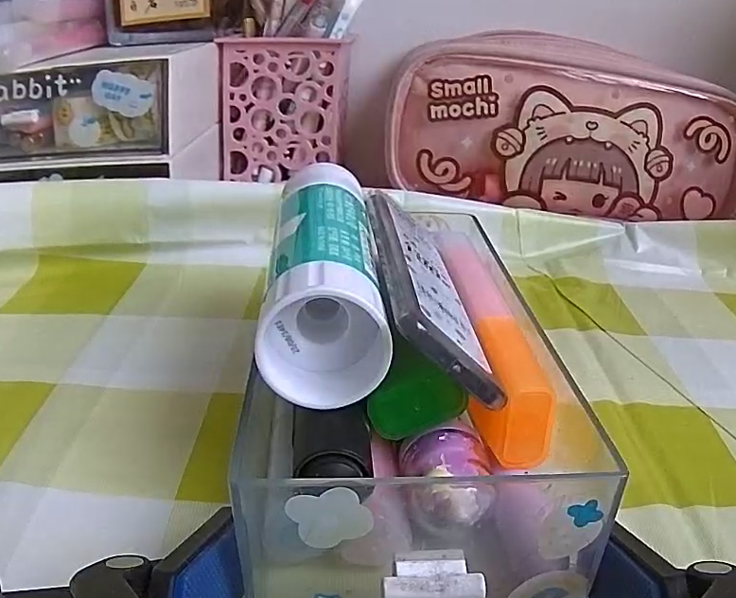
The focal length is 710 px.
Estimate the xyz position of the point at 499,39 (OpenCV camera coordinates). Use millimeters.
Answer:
(74, -153, 391)

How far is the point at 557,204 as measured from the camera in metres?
0.392

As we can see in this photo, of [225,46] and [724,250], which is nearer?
[724,250]

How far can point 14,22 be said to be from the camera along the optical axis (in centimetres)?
29.3

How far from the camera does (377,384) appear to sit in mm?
155

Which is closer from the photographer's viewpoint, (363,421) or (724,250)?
(363,421)

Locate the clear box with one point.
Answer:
[426,554]

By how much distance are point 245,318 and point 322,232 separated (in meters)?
0.112

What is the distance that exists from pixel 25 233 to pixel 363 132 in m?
0.235

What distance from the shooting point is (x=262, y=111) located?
1.337ft

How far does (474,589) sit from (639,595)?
1.23 inches

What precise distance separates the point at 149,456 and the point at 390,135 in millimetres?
246

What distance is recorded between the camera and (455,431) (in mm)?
165

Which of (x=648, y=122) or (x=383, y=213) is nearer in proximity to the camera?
(x=383, y=213)

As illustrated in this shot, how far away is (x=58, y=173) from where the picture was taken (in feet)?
1.058

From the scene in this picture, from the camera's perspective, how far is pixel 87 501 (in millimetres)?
175

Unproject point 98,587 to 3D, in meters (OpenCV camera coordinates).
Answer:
(-0.038, 0.039, 0.088)

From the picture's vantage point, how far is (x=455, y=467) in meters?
0.158
